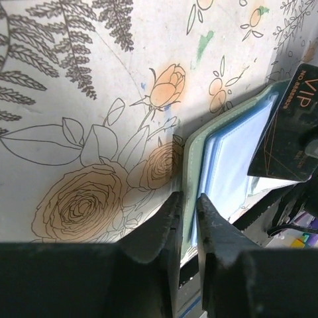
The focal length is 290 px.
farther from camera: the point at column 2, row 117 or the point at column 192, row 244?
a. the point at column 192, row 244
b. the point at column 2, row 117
a
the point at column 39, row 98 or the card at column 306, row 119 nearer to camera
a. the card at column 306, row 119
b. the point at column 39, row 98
b
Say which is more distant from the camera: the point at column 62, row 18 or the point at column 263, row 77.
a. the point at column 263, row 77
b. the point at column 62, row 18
a
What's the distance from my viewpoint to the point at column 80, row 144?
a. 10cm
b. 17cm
a
